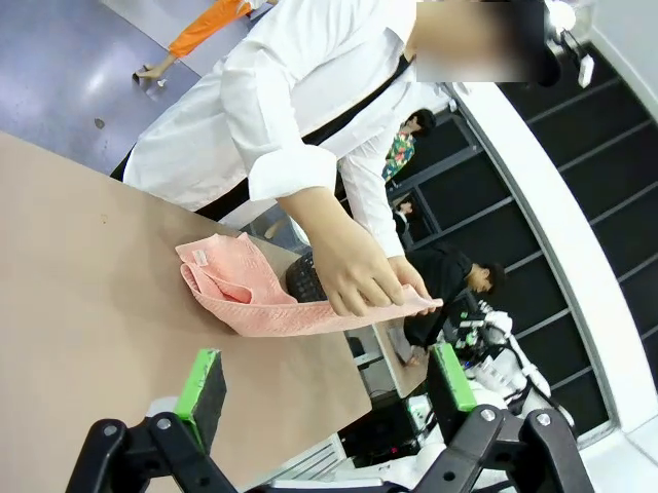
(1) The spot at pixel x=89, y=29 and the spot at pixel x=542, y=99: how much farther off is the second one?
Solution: 1.62 m
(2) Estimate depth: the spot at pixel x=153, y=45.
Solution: 2.75 m
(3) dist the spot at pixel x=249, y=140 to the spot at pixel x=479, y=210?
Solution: 3.67 m
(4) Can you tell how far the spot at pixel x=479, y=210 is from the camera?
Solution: 3.75 m
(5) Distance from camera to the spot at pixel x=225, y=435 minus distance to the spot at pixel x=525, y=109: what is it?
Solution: -3.06 m
